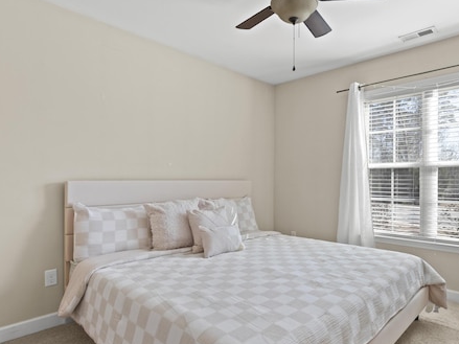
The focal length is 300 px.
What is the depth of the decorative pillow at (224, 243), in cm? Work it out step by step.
Opposite edges: (201, 241), (242, 241)
Actual size ≈ 34.0 cm
Apparent size = 242 - 201 = 41 px
Distance from the camera = focal length * actual size / apparent size = 300 * 34.0 / 41 = 248.8 cm
